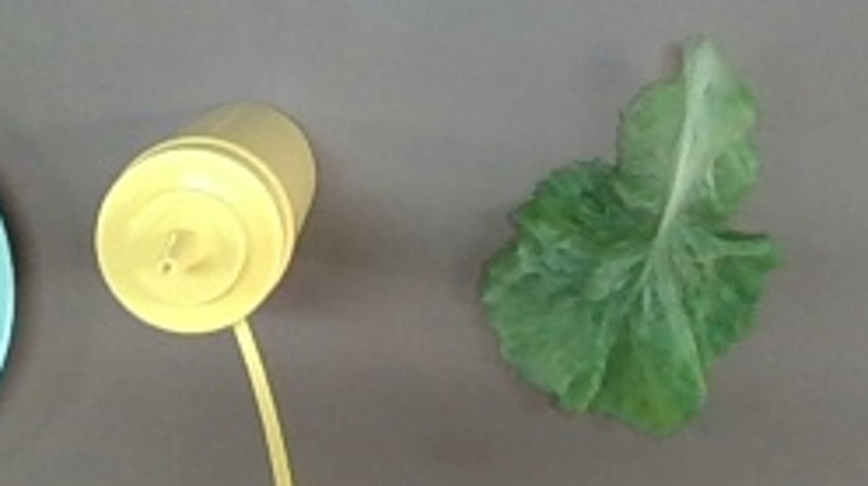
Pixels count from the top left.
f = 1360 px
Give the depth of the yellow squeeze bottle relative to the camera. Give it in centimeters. 42.9 centimeters.
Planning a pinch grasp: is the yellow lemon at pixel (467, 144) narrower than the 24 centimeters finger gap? This photo doesn't show any yellow lemon.
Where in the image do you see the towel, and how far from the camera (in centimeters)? I don't see any towel in this image.
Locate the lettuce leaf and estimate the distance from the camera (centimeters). (642, 260), 58.1 centimeters
